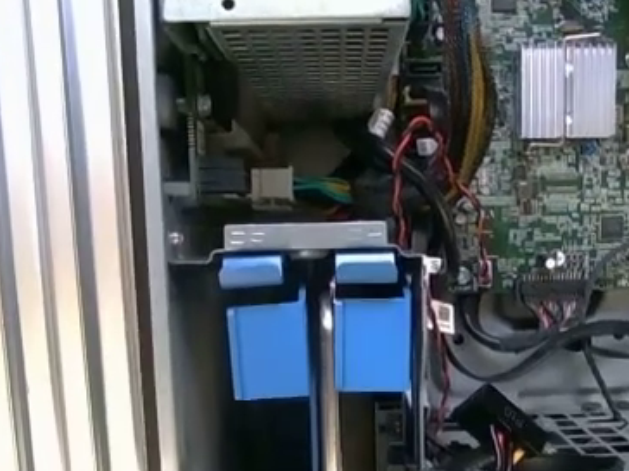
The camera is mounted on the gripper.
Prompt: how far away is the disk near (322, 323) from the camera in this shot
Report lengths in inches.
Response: 7.7 in or so.

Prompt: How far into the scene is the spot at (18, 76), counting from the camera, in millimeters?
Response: Looks like 345 mm.

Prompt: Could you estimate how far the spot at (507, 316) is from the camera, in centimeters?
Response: Maybe 33.0 cm.

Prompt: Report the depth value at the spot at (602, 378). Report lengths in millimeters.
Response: 334 mm or so.

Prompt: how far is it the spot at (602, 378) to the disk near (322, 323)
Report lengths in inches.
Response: ~8.1 in

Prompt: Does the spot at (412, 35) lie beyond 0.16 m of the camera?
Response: Yes.

